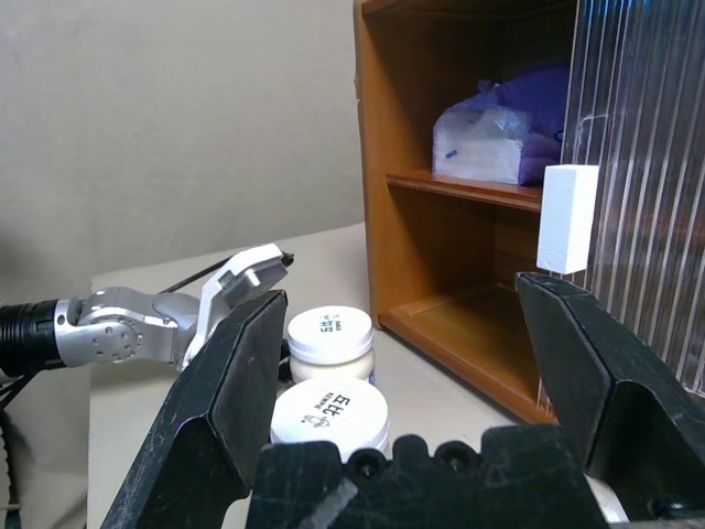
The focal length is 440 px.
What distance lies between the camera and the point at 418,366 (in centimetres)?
37.8

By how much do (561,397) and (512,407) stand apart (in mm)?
233

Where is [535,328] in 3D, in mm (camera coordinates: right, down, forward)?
(43, 15, 99)

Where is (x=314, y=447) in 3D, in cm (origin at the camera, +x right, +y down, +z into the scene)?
(-0.5, 2.7, 6.3)

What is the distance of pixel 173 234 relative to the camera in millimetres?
854

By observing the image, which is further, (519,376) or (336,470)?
(519,376)

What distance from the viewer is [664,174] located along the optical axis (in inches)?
7.54

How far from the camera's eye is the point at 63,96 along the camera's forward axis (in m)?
0.725

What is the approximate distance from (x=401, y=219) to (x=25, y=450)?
1033 millimetres

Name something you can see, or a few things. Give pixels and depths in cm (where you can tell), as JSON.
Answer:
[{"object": "cabinet", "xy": [463, 222]}, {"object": "purple box", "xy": [506, 132], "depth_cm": 30.5}]

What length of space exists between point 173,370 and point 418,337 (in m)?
0.217

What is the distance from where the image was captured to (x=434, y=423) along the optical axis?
1.016 ft

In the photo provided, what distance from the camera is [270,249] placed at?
322 millimetres

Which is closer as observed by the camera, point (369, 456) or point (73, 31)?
point (369, 456)

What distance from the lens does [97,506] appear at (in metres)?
0.237

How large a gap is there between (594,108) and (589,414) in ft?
0.635

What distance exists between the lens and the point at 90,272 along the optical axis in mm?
812
